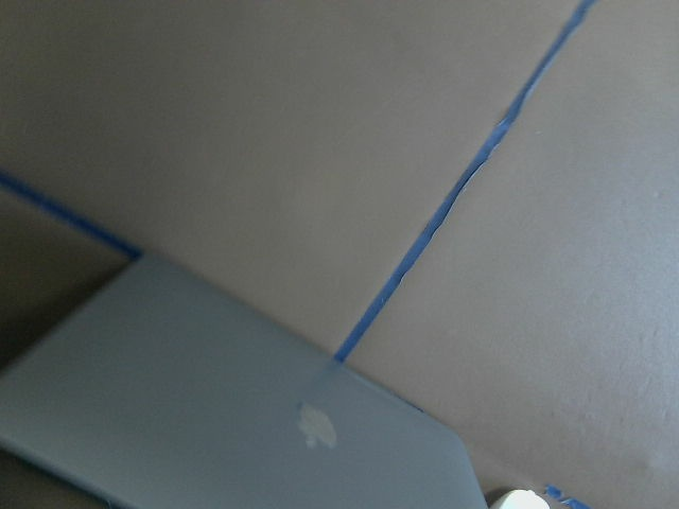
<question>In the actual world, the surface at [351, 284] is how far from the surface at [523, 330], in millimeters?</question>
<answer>153 mm</answer>
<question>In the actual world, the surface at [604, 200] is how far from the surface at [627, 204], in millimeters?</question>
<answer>21 mm</answer>
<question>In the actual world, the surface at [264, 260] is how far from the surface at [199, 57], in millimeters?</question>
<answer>152 mm</answer>
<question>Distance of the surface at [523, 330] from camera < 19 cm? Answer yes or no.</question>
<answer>no</answer>
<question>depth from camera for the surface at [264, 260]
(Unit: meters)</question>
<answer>0.384 m</answer>
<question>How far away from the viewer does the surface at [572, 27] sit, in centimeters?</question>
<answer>36.2 cm</answer>
